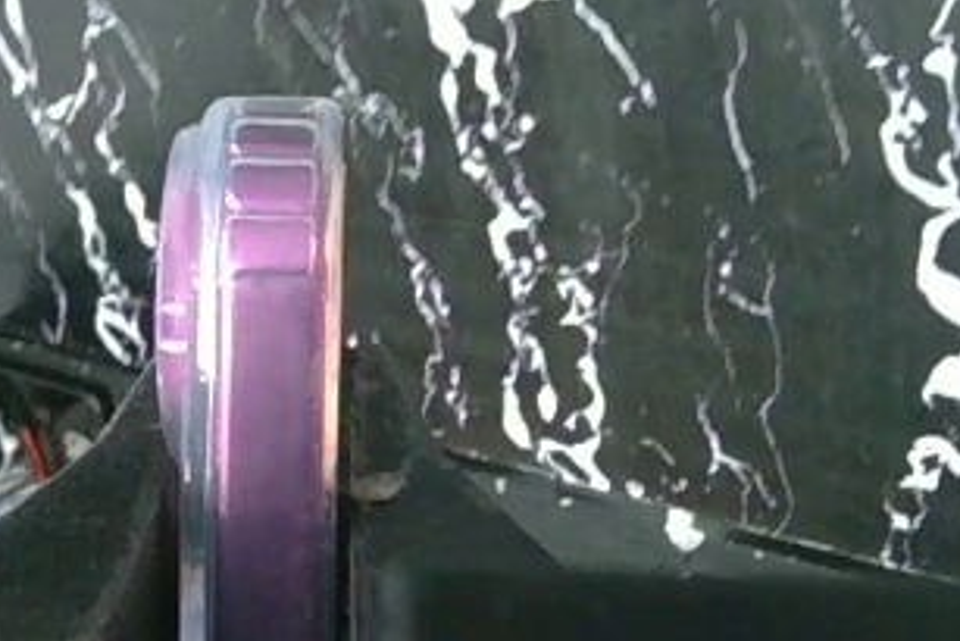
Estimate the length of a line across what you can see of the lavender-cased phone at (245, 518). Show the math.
Actual span ≈ 1.0 cm
Endpoints: (181, 518), (332, 520)
Span in pixels = √((332 − 181)² + (520 − 518)²) = 151 px
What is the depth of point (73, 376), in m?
0.641
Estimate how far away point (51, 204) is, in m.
0.579
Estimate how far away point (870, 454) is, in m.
0.407
